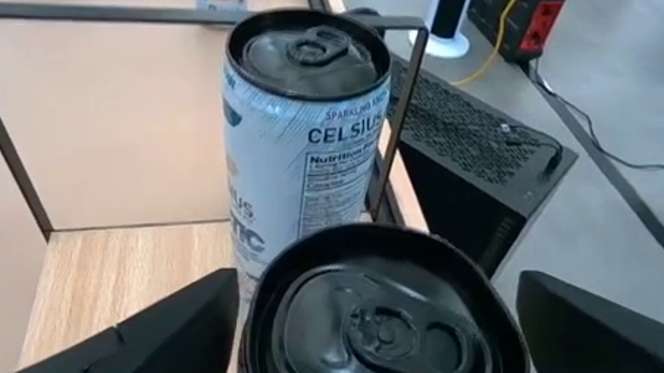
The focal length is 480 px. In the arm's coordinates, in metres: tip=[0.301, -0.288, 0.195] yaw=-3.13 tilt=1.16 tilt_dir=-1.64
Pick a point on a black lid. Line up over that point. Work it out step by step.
Black lid: at (381, 339)
Spot straight below the gripper: (381, 290)
Gap right in the image ≈ -0.001 m
Gap up in the image ≈ -0.014 m
Image right, in the arm's axes = (cos(yaw), sin(yaw)) = (cos(-3.13), sin(-3.13)) = (-1.000, -0.012)
Image up, in the arm's axes = (-sin(yaw), cos(yaw)) = (0.012, -1.000)
Move = gap right * image right + gap up * image up = -0.001 * (-1.000, -0.012) + (-0.014) * (0.012, -1.000) = (0.001, 0.014) m
Goal = tip + move = (0.301, -0.288) + (0.001, 0.014) = (0.302, -0.274) m
Length of the move = sqrt(0.001^2 + 0.014^2) = 0.014 m
Already lined up (within 0.02 m)? 0.014 < 0.02, so yes
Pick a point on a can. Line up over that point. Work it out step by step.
Can: at (306, 80)
Spot straight below the gripper: (381, 290)
Gap right in the image ≈ -0.022 m
Gap up in the image ≈ 0.068 m
Image right, in the arm's axes = (cos(yaw), sin(yaw)) = (cos(-3.13), sin(-3.13)) = (-1.000, -0.012)
Image up, in the arm's axes = (-sin(yaw), cos(yaw)) = (0.012, -1.000)
Move = gap right * image right + gap up * image up = -0.022 * (-1.000, -0.012) + 0.068 * (0.012, -1.000) = (0.023, -0.068) m
Goal = tip + move = (0.301, -0.288) + (0.023, -0.068) = (0.324, -0.356) m
Length of the move = sqrt(0.023^2 + (-0.068)^2) = 0.072 m
Already lined up (within 0.02 m)? 0.072 >= 0.02, so no
